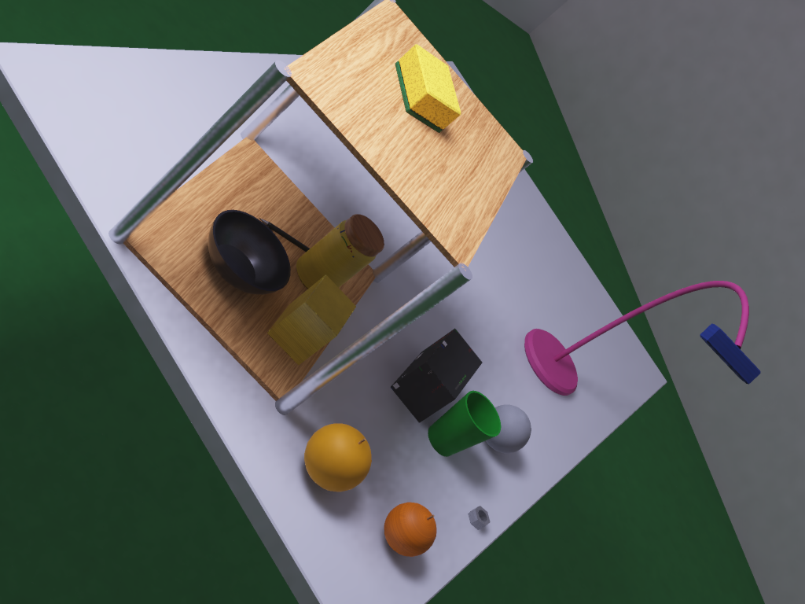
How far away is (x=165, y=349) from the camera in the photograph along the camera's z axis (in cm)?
112.7

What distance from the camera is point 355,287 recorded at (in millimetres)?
1443

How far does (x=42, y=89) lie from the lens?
1205mm

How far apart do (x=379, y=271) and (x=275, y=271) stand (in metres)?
0.236

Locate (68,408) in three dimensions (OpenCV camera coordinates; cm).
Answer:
(-67.2, 21.5, 205.6)

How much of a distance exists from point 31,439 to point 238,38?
179.3cm

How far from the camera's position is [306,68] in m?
1.042

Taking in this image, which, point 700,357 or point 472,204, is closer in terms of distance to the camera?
point 472,204

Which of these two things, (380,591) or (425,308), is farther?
(380,591)

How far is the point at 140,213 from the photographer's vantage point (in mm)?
1124

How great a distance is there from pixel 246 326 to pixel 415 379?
0.844ft

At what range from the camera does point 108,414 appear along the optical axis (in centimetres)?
212.1

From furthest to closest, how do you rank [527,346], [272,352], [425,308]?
[527,346] > [272,352] > [425,308]

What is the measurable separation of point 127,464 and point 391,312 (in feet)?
2.855

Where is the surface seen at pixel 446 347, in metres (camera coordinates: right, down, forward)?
(0.060, 0.062, 1.406)

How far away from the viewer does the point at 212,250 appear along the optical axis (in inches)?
47.60

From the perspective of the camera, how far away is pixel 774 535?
12.900 ft

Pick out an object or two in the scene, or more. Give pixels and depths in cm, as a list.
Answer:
- bowl [248, 253]: 129.6 cm
- cup [461, 426]: 134.3 cm
